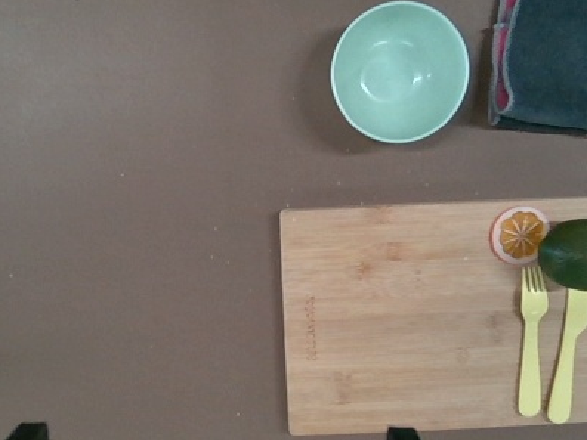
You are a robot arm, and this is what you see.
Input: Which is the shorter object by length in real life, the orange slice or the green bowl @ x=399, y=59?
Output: The orange slice
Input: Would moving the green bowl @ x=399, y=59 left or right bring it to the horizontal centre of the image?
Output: Left
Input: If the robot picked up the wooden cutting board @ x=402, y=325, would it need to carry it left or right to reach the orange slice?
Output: Right
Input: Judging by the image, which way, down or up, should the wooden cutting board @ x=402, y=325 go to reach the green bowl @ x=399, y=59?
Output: Up
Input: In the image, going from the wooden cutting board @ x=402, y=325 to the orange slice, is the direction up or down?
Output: Up
